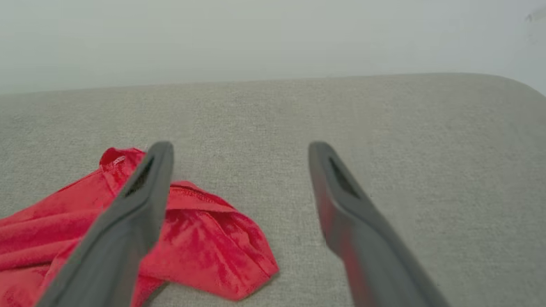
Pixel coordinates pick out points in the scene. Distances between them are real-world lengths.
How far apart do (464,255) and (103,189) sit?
30.3 cm

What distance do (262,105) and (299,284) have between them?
238 mm

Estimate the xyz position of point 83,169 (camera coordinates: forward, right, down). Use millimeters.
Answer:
(342, -202, 17)

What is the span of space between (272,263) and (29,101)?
0.461m

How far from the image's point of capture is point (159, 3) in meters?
0.563

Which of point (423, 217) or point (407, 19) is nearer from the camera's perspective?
point (423, 217)

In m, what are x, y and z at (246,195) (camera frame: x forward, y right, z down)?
(0.312, -0.025, 0.038)

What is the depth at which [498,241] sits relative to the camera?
0.282 metres

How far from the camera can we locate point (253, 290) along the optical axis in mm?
250

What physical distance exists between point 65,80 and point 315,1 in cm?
52.3

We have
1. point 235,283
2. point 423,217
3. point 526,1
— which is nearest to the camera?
point 235,283

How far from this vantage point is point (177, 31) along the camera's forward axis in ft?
1.961

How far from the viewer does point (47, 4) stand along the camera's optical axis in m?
0.557

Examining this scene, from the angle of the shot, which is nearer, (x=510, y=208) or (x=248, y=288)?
(x=248, y=288)

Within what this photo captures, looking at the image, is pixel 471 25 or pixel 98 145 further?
pixel 471 25

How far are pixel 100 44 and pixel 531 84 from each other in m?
0.833

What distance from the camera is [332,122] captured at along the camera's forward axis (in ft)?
1.307

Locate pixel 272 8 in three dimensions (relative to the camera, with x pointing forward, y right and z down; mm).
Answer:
(577, -1, -252)

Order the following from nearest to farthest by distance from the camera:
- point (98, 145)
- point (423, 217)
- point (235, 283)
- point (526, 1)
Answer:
point (235, 283)
point (423, 217)
point (98, 145)
point (526, 1)

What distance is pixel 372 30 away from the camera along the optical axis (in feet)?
1.992

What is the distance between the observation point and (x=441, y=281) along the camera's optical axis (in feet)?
0.842

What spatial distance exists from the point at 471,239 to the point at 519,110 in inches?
9.03

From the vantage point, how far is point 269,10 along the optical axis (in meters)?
0.578
